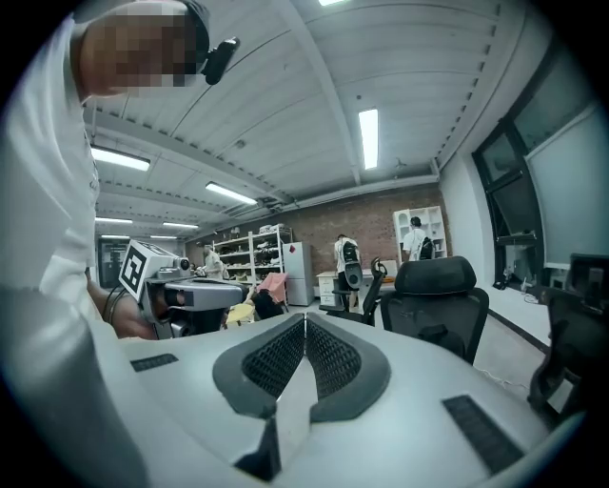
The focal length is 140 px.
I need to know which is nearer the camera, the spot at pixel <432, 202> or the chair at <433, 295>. chair at <433, 295>
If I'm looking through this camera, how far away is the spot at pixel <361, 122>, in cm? 121.6
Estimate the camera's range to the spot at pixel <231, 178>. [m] 2.585
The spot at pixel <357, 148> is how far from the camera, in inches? 82.4
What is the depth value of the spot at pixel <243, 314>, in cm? 129.6
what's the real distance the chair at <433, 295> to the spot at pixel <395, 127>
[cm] 232.2
